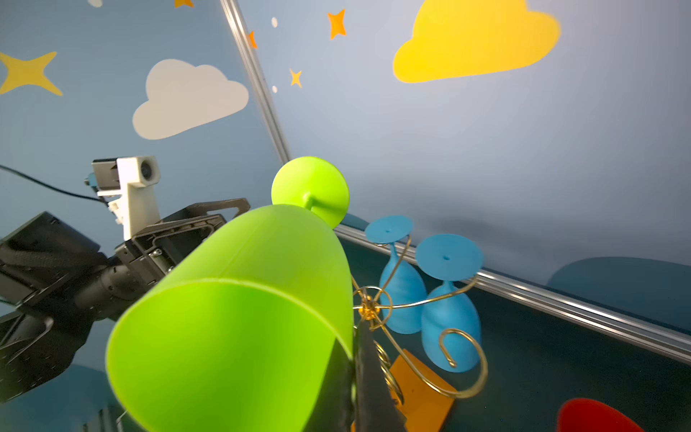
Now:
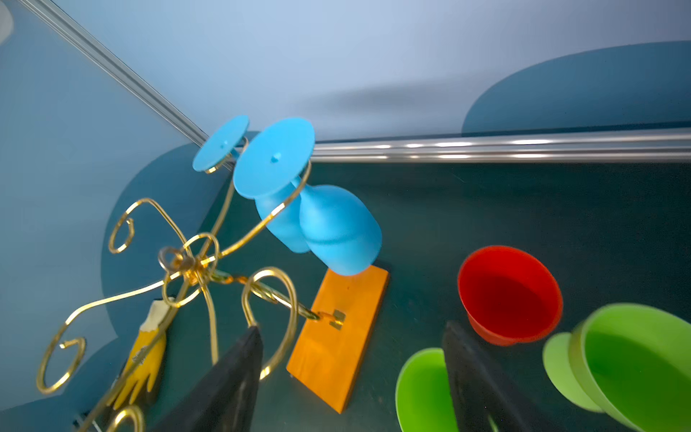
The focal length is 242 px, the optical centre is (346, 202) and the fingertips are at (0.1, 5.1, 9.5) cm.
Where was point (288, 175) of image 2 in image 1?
[459, 275]
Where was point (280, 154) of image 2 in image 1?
[451, 257]
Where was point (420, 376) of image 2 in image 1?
out of view
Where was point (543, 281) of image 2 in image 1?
out of view
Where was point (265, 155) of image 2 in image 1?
[437, 253]
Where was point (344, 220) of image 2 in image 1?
[466, 323]
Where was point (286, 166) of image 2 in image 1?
[457, 268]
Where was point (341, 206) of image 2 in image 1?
[466, 311]
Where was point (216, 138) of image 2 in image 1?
[383, 223]
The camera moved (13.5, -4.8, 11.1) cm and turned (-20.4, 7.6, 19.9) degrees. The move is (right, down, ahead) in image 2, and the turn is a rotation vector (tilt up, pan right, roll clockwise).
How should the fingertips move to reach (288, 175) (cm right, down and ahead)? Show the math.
Match in image 1: (459, 275)
Lens distortion: small
Corrected for the turn = (459, 275) rotated by (20.4, -7.6, -19.9) degrees = (423, 153)
Disparity in x = 423 − 288 = 135 px
Pixels from centre = 423 − 346 = 77 px
Depth = (focal length × move right − pixels from centre × move ahead) / disparity = (242 × 13.5 − 77 × 11.1) / 135 = (3267 − 854.7) / 135 = 2412.3 / 135 = 17.9 cm
Right of the camera = (x − centre x) × depth / focal length = (288 − 346) × 17.9 / 242 = -4.3 cm
Down from the camera = (y − centre y) × depth / focal length = (175 − 202) × 17.9 / 242 = -2.0 cm
From the fingertips = (right, down, depth) − fingertips = (-4.3, -2.0, 17.9) − (0.1, 5.1, 9.5) = (-4.4, -7.1, 8.4) cm
If I closed now, would that point be between the fingertips? no
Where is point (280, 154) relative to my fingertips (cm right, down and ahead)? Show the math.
Match in image 1: (451, 257)
Lens distortion: small
Corrected for the turn = (451, 257) rotated by (20.4, -7.6, -19.9) degrees = (413, 139)
Disparity in x = 413 − 280 = 133 px
Pixels from centre = 413 − 346 = 67 px
Depth = (focal length × move right − pixels from centre × move ahead) / disparity = (242 × 13.5 − 67 × 11.1) / 133 = (3267 − 743.7) / 133 = 2523.3 / 133 = 19.0 cm
Right of the camera ≈ -5.2 cm
Down from the camera ≈ -3.5 cm
From the fingertips = (right, down, depth) − fingertips = (-5.2, -3.5, 19.0) − (0.1, 5.1, 9.5) = (-5.3, -8.6, 9.5) cm
If I closed now, would that point be between the fingertips? no
